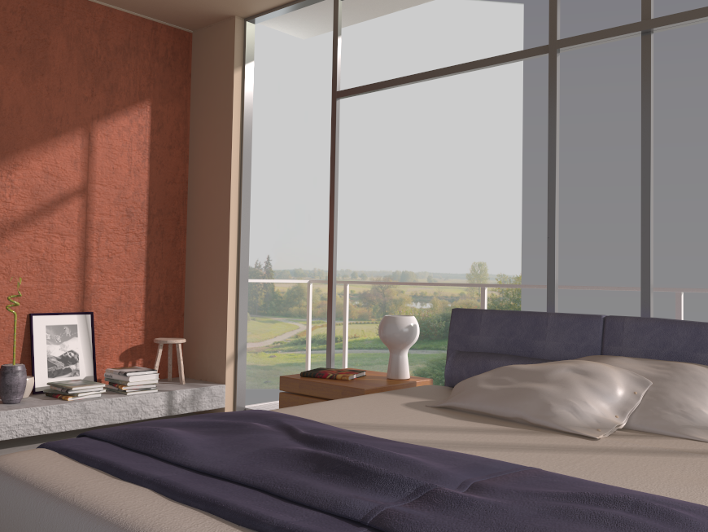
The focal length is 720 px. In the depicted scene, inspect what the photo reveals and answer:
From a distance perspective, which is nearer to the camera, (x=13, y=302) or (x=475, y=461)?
(x=475, y=461)

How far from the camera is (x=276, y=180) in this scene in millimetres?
22572

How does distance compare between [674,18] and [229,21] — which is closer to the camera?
[674,18]

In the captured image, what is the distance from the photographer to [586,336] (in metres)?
3.28

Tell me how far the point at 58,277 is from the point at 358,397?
2.96 metres

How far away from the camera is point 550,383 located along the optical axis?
2775 mm

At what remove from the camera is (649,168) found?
11.7 ft

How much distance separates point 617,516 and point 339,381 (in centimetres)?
234

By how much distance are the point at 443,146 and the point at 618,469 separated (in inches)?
858

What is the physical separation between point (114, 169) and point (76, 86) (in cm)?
65

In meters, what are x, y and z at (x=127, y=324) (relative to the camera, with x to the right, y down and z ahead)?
(-1.75, 0.45, 5.64)

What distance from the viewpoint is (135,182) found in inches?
224

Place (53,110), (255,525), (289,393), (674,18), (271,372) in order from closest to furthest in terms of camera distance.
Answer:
1. (255,525)
2. (674,18)
3. (289,393)
4. (53,110)
5. (271,372)

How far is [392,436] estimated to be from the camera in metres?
2.47

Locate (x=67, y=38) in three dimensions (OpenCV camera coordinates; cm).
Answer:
(-209, -166, 527)

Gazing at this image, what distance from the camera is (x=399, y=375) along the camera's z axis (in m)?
3.88

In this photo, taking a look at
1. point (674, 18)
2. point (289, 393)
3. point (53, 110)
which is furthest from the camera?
point (53, 110)

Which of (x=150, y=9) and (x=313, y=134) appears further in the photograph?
(x=313, y=134)

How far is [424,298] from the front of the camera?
2313cm

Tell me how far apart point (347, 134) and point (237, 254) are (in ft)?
58.0

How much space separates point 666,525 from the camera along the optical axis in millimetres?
1515

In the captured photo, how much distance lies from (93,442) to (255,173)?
20.6 meters

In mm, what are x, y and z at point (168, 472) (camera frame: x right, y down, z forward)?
(-490, 545, 1932)
